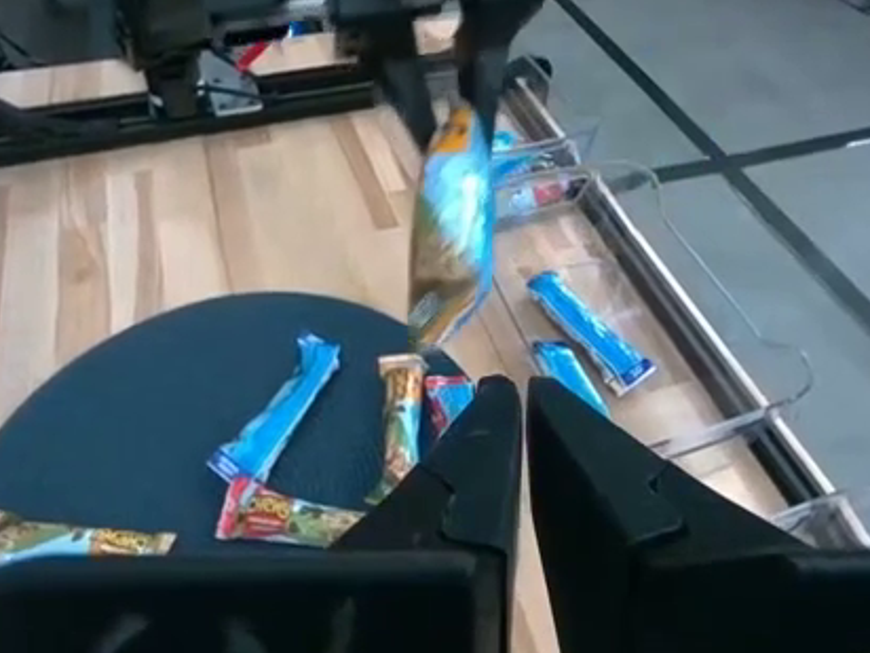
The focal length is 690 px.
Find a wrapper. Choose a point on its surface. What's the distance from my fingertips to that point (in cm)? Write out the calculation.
Where the fingertips would meet: pixel (537, 411), depth ≈ 10.9 cm
Wrapper: pixel (248, 457), depth ≈ 47.4 cm
Ahead = object depth − fingertip depth = 47.4 − 10.9 = 36.5 cm
Right of the fingertips ≈ -16.4 cm
Down from the fingertips ≈ 9.5 cm
Total distance = √(ahead² + right² + down²) = √(36.5² + (-16.4)² + 9.5²) = 41.1 cm
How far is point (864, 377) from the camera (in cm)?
164.7
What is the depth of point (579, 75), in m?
2.50
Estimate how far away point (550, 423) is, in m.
0.09
